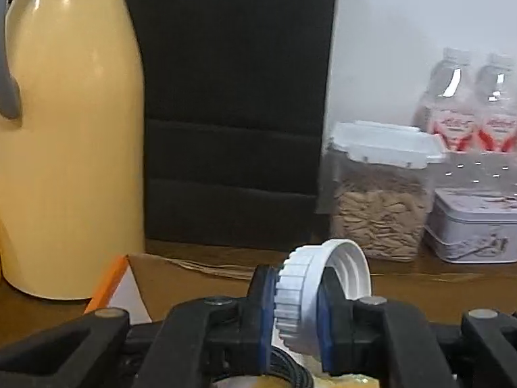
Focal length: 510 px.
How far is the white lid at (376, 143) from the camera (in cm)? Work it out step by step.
Real size ≈ 12.0 cm
Edge pixels: (330, 137), (446, 152)
Apparent size = sqrt((446 - 330)^2 + (152 - 137)^2) = 117 px
Depth = focal length * real size / apparent size = 510 * 12.0 / 117 = 52.3 cm
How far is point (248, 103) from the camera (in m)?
0.50
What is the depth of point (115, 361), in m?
0.08
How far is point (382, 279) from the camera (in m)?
0.35
